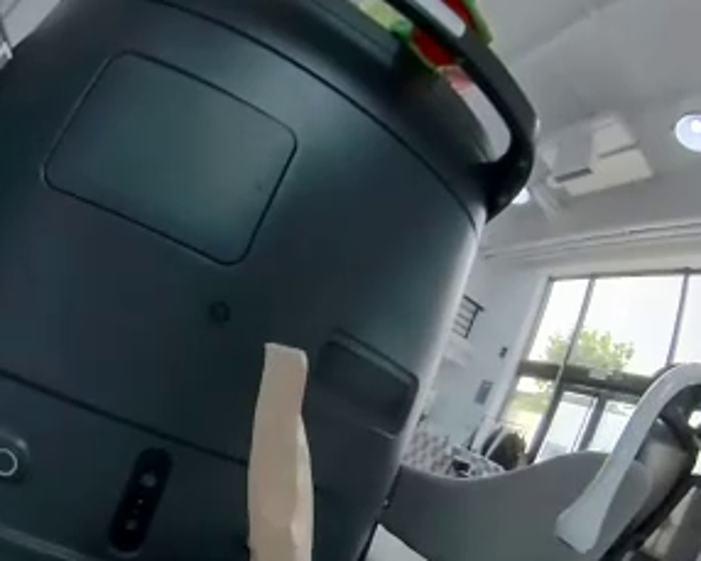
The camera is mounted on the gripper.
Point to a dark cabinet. 177,231
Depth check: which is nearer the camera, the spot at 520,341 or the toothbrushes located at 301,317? can't see any toothbrushes
